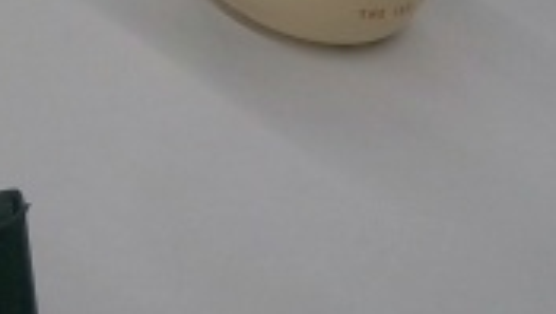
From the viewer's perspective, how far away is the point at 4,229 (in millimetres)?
84

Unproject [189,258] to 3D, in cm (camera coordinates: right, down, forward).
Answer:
(-2.4, 2.8, 18.8)

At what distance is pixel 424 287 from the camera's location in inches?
8.05

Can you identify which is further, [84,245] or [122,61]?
[122,61]

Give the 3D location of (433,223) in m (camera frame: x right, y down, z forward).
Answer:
(0.051, 0.022, 0.226)

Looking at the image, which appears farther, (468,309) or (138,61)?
(138,61)

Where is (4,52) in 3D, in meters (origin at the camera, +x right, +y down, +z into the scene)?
(-0.091, -0.035, 0.229)

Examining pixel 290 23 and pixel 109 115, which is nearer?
pixel 109 115

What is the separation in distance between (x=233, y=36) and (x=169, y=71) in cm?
3.8

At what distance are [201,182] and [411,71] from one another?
4.79 inches

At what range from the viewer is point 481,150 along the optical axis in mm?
264

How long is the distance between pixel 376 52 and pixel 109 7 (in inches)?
4.36

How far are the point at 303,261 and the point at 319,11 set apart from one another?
109 millimetres

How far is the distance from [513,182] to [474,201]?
24 millimetres

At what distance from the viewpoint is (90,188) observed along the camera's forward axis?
0.641 ft

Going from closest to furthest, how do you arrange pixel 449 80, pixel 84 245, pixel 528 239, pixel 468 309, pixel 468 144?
pixel 84 245, pixel 468 309, pixel 528 239, pixel 468 144, pixel 449 80

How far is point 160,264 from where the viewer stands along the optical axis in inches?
7.21

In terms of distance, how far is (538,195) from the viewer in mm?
254

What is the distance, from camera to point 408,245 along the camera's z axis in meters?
0.215

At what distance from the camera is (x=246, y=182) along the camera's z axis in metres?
0.216

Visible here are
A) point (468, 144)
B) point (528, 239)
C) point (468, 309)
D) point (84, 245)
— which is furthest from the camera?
point (468, 144)

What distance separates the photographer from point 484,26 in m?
0.342

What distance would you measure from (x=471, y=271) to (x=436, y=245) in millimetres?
13
